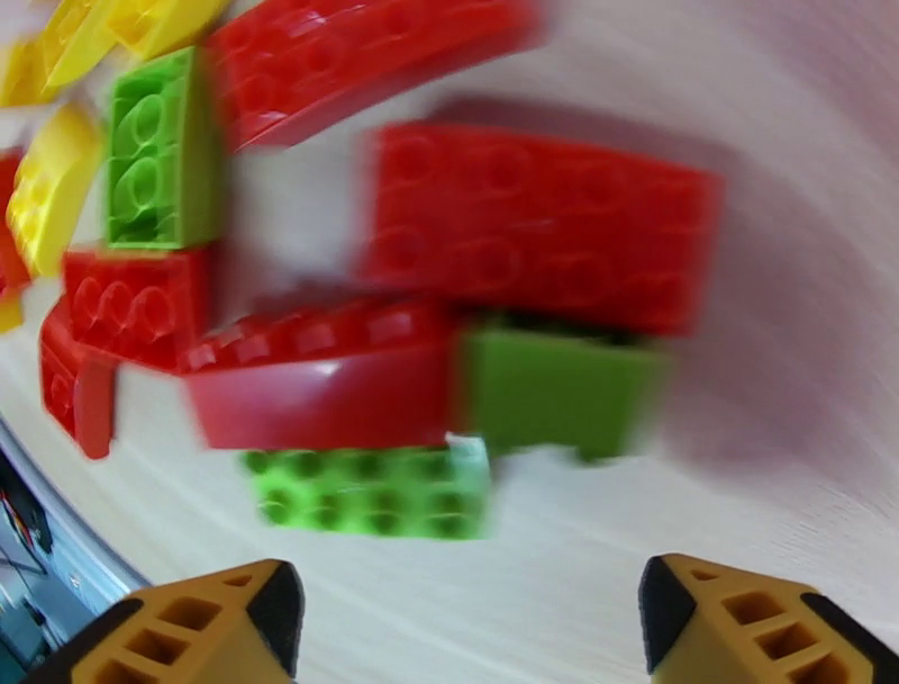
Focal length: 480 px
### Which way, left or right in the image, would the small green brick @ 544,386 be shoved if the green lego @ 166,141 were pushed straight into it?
Right

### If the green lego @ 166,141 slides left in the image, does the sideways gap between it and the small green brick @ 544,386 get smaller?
No

